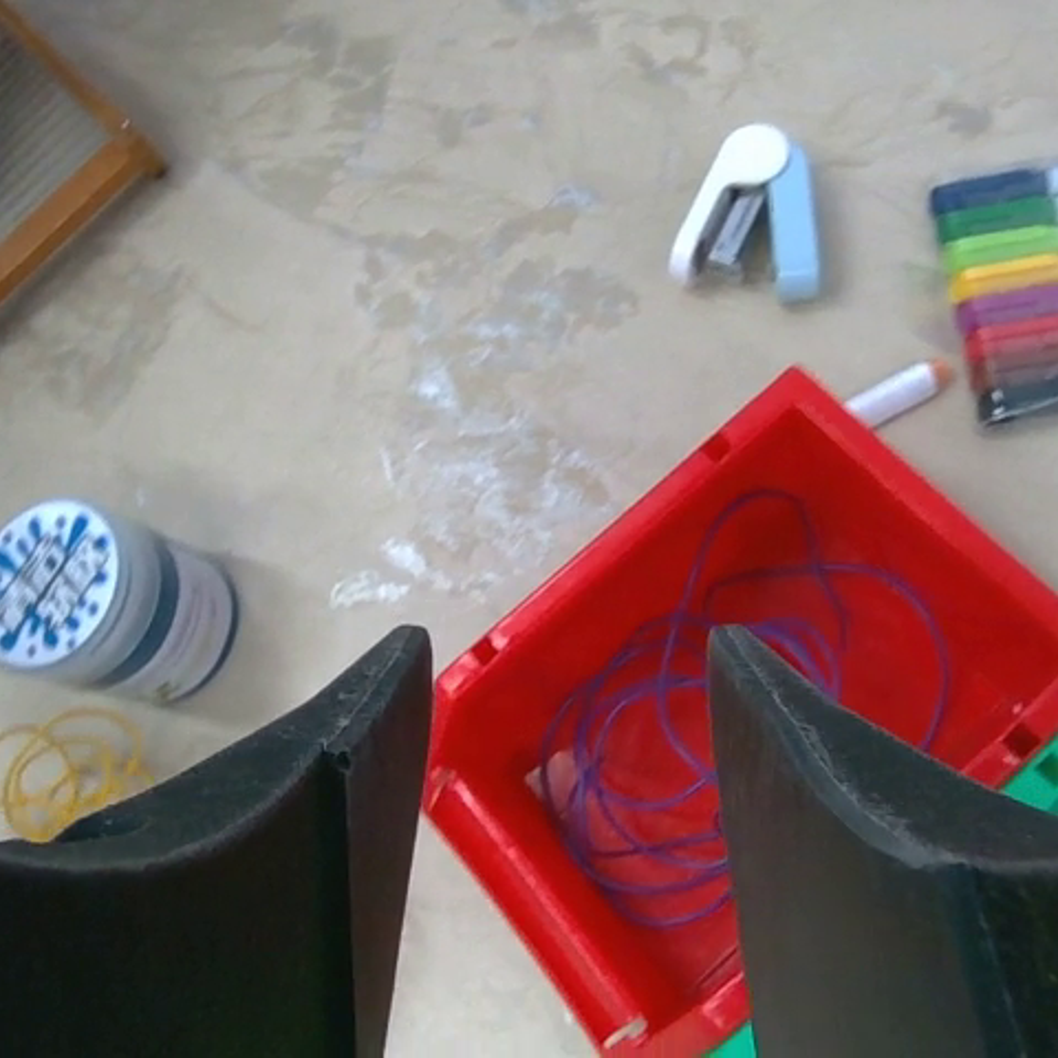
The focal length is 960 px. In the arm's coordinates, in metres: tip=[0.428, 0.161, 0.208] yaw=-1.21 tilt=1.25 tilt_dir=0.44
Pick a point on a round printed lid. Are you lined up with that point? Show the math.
Round printed lid: at (42, 589)
Spot straight below the gripper: (699, 777)
Gap right in the image: about -0.214 m
Gap up in the image: about 0.059 m
Image right, in the arm's axes = (cos(yaw), sin(yaw)) = (cos(-1.21), sin(-1.21)) = (0.353, -0.936)
Image up, in the arm's axes = (-sin(yaw), cos(yaw)) = (0.936, 0.353)
Move = gap right * image right + gap up * image up = -0.214 * (0.353, -0.936) + 0.059 * (0.936, 0.353) = (-0.020, 0.221) m
Target = tip + move = (0.428, 0.161) + (-0.020, 0.221) = (0.408, 0.382) m
Distance to move = sqrt((-0.020)^2 + 0.221^2) = 0.222 m
Lined up (within 0.02 m)? 0.222 >= 0.02, so no
